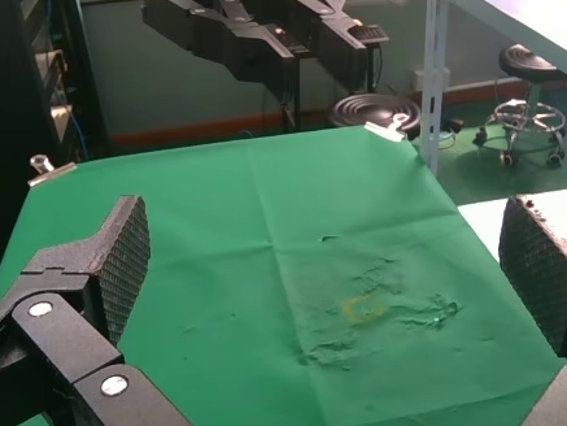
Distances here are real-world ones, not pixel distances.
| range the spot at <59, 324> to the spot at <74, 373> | 1.4 centimeters |
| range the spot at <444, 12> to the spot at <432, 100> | 13.3 centimeters |
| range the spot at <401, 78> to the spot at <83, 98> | 144.7 centimeters |
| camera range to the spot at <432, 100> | 80.5 centimeters |
